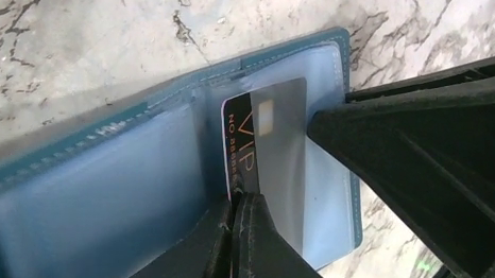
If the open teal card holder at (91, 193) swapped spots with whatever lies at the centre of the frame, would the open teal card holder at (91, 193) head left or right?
right
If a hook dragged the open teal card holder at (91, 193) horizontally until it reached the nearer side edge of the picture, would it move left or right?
left
